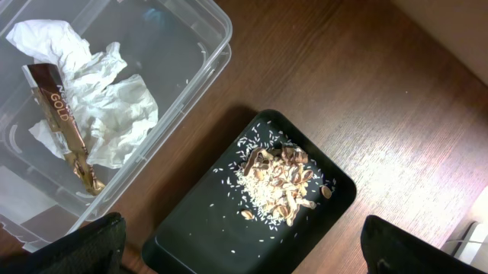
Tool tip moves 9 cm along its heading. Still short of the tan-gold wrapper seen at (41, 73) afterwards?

Yep

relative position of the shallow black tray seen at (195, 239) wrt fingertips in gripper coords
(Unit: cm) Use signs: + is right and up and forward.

-7.0, -22.2, 19.9

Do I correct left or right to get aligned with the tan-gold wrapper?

left

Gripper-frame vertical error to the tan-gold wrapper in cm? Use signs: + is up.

2.1

